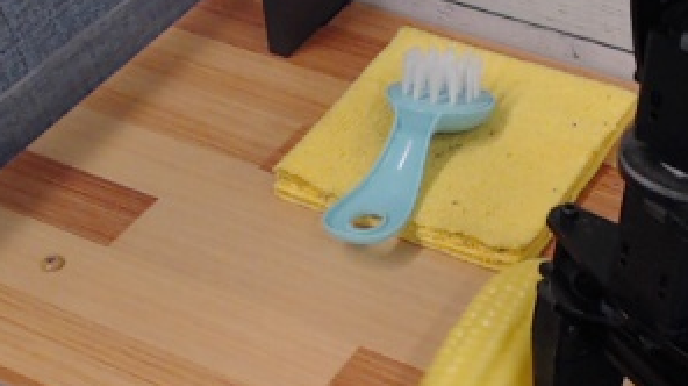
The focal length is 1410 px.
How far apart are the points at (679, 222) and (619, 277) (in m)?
0.034
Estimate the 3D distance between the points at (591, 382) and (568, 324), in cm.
2.8
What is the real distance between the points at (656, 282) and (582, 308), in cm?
4.5
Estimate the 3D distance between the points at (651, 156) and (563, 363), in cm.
8.6
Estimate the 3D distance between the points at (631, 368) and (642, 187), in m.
0.068
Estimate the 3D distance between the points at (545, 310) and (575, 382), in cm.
2.6
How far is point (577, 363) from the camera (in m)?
0.407
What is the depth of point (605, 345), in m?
0.394
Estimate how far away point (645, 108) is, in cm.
33.7
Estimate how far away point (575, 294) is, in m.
0.396
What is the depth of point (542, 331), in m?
0.402
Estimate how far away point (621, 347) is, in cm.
38.7
